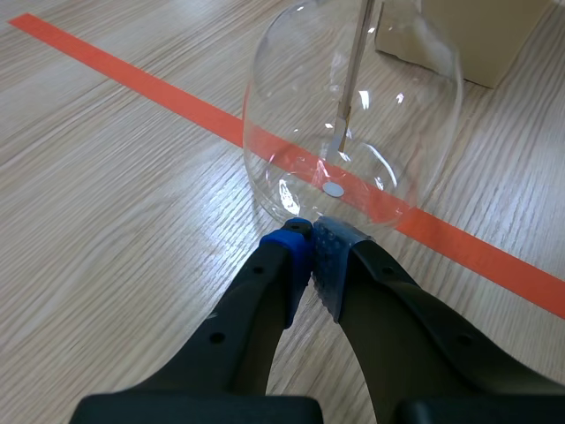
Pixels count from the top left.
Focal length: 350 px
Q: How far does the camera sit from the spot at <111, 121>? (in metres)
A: 0.224 meters
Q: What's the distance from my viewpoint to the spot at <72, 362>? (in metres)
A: 0.144 meters
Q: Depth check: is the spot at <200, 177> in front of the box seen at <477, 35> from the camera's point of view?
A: yes
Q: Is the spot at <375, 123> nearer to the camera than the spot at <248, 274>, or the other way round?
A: the spot at <248, 274>
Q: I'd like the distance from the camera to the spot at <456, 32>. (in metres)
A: 0.236 meters
